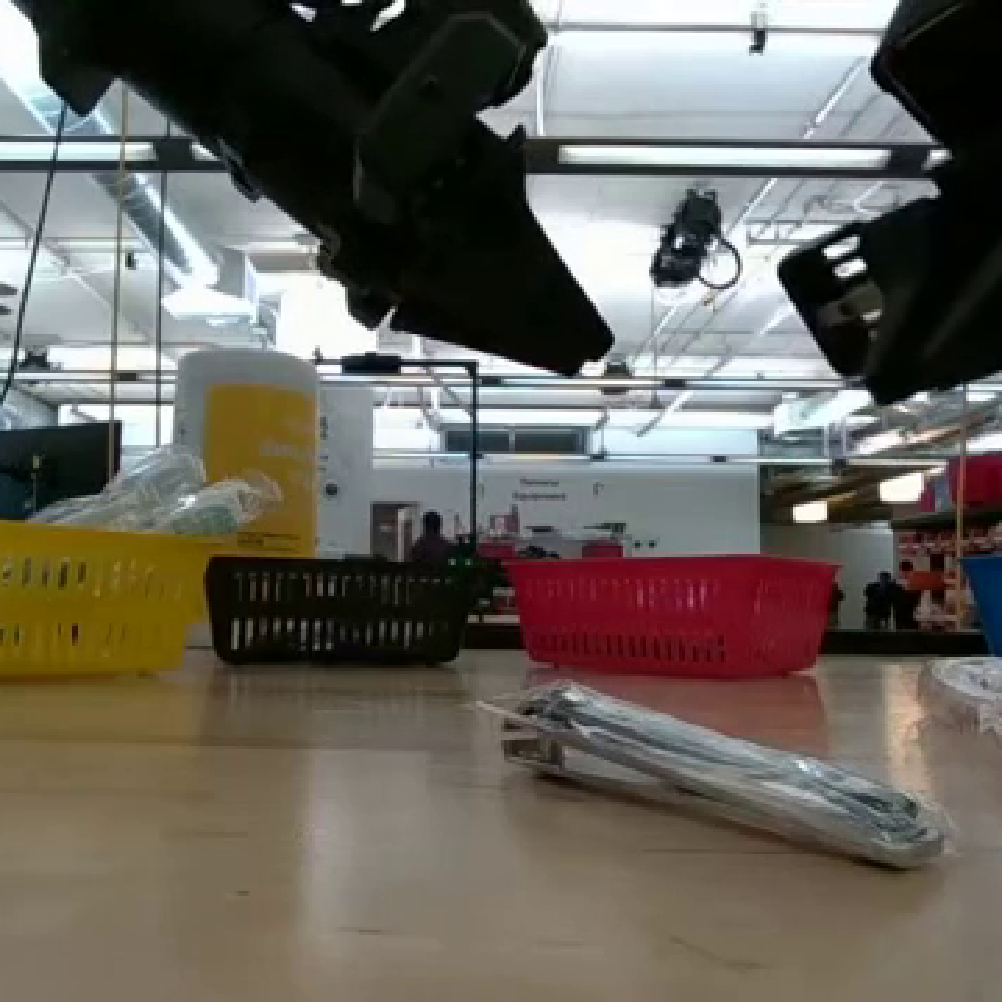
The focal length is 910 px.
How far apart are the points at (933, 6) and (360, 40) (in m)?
0.176
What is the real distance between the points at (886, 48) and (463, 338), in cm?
16.6
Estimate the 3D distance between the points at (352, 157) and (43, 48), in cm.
14.1
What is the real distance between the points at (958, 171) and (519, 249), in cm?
14.7
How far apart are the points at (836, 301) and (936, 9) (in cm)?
10.7
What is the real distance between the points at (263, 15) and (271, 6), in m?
0.006
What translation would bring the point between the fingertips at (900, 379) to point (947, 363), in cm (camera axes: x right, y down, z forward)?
0.7, -0.3, -1.1
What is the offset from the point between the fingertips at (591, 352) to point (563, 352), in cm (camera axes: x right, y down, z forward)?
-0.8, -0.3, 1.6
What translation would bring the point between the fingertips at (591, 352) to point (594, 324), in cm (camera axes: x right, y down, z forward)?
-0.3, -0.6, -2.3
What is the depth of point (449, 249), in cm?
29.4
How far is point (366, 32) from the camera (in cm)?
30.3
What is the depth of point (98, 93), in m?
0.333
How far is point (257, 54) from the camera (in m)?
0.296
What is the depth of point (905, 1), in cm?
28.8
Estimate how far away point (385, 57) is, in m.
0.300
